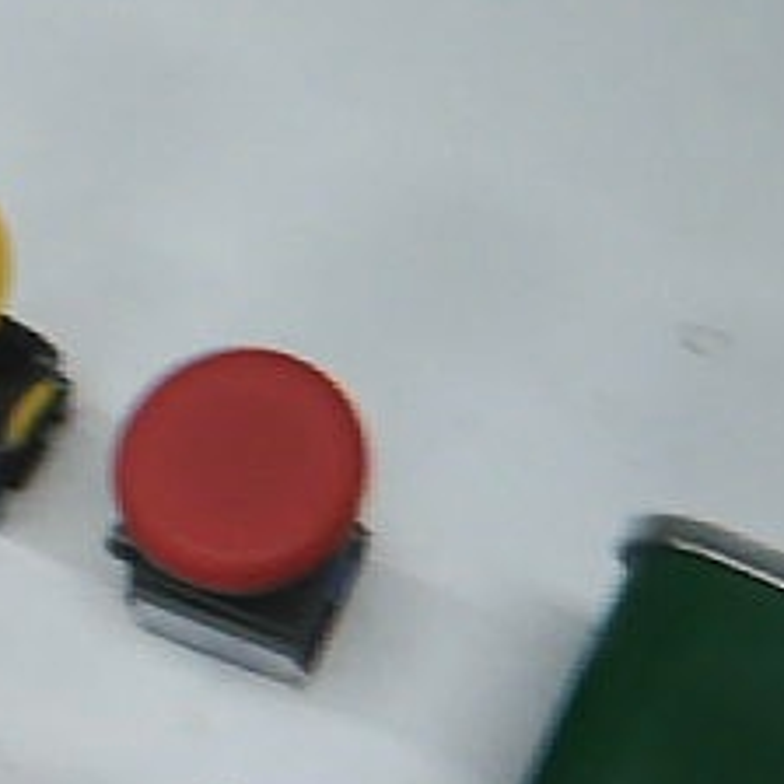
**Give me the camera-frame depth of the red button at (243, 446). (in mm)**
253 mm

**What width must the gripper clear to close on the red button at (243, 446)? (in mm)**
37 mm

